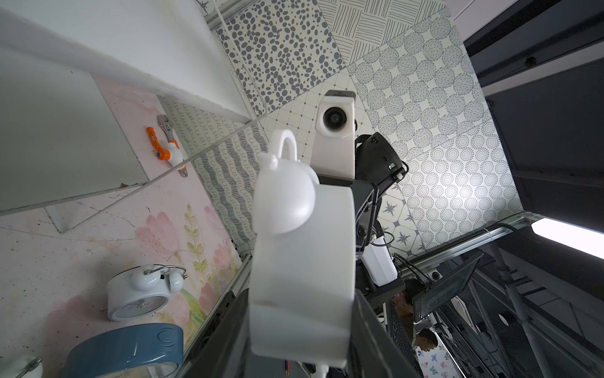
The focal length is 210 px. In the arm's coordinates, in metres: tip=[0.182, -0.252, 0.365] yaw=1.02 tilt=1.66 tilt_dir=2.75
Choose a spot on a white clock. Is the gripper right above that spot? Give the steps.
White clock: pixel (141, 289)
Where the gripper would land: below the image
Gap right in the image ≈ 0.017 m
Gap up in the image ≈ 0.178 m
Image right, in the arm's axes = (cos(yaw), sin(yaw)) = (cos(1.02), sin(1.02)) = (0.523, 0.852)
Image up, in the arm's axes = (-sin(yaw), cos(yaw)) = (-0.852, 0.523)
Move = gap right × image right + gap up × image up = 0.017 × (0.523, 0.852) + 0.178 × (-0.852, 0.523) = (-0.143, 0.108) m
Goal = tip + move = (0.182, -0.252) + (-0.143, 0.108) = (0.039, -0.144) m
Distance to move = √((-0.143)² + 0.108²) = 0.179 m
Lined up (within 0.02 m)? 0.179 ≥ 0.02, so no
